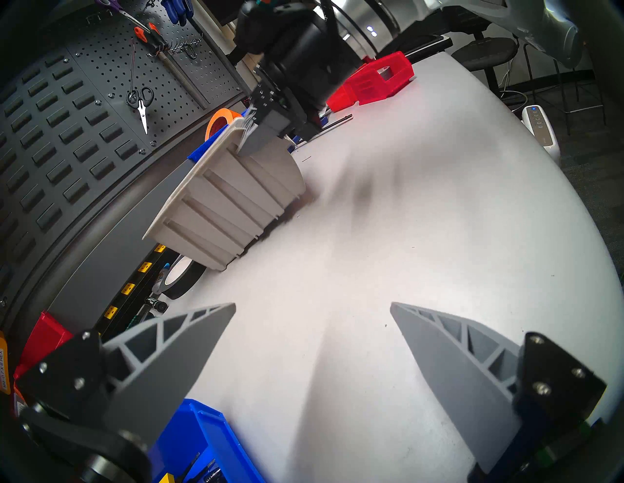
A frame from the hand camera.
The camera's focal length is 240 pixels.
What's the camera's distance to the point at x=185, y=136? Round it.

About 59 centimeters.

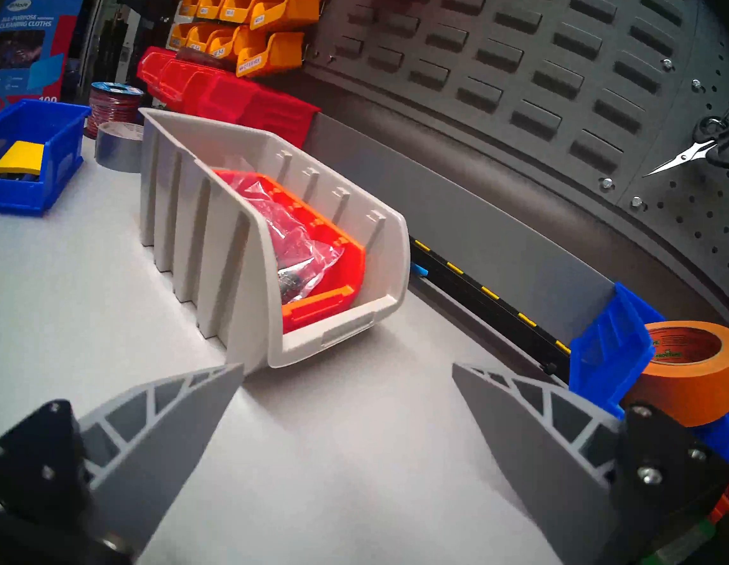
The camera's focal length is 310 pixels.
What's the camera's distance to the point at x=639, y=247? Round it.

About 29 centimeters.

